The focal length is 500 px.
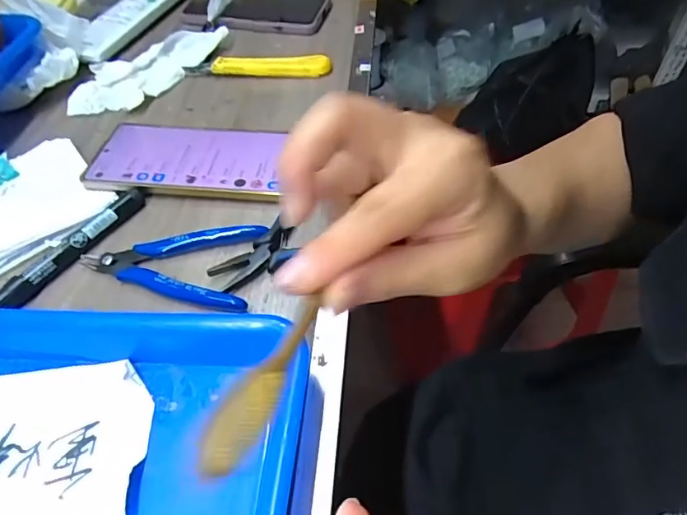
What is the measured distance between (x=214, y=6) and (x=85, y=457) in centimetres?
44.6

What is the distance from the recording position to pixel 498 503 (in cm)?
33.5

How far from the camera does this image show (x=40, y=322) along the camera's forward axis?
293mm

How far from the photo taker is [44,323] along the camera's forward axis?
29.2 centimetres

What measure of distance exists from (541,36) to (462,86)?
24.6 cm

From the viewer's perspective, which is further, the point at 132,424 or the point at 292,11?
the point at 292,11

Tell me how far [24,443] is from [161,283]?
0.111m

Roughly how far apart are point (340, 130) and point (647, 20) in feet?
5.320

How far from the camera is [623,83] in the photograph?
4.428 feet

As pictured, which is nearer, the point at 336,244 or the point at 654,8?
the point at 336,244

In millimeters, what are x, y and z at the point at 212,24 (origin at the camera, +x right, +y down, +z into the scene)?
(-139, -248, 533)

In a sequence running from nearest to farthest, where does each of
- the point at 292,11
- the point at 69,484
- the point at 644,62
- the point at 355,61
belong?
the point at 69,484 → the point at 355,61 → the point at 292,11 → the point at 644,62

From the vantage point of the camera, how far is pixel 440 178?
17.1 centimetres

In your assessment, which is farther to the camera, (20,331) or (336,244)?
(20,331)

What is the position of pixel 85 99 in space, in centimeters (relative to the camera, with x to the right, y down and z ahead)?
(-23.3, -14.4, 45.8)

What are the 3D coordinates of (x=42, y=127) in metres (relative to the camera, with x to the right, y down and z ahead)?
(-0.265, -0.114, 0.447)

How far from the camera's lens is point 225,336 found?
0.285m

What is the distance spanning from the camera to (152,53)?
49.6 centimetres

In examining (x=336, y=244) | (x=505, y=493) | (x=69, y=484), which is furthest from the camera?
(x=505, y=493)

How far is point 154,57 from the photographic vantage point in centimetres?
49.8

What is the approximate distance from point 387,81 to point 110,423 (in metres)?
1.363

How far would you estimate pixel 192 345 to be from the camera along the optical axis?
29.0cm

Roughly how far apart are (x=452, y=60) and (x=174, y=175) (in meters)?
1.251
